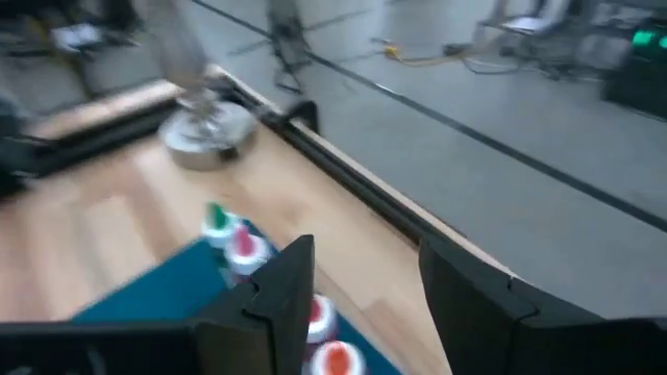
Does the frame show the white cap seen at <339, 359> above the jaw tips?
no
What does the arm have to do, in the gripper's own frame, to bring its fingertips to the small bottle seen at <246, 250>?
0.073 m to the left, 0.070 m down, 0.114 m forward
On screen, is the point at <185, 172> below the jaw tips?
no
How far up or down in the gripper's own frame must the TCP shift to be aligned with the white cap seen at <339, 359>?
0.097 m down
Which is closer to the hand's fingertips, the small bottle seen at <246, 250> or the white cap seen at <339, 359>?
the white cap
